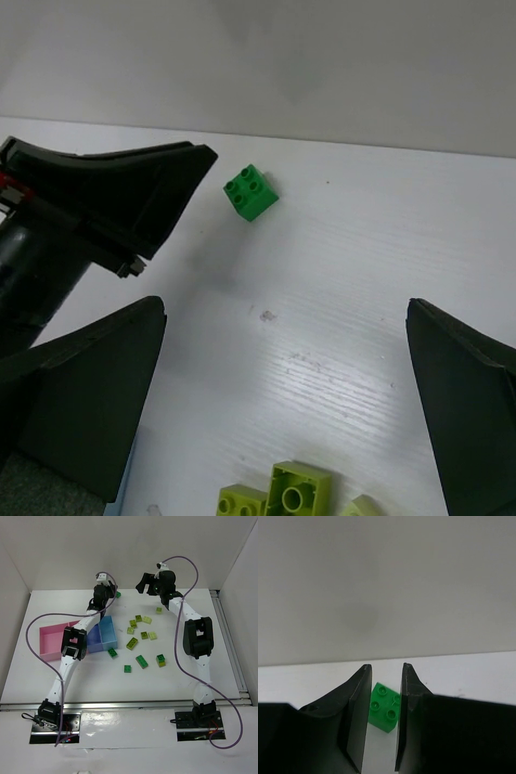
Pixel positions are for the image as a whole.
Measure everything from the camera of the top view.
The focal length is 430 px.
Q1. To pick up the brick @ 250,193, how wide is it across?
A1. 1.3 in.

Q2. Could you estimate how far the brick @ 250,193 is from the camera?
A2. 13.3 in.

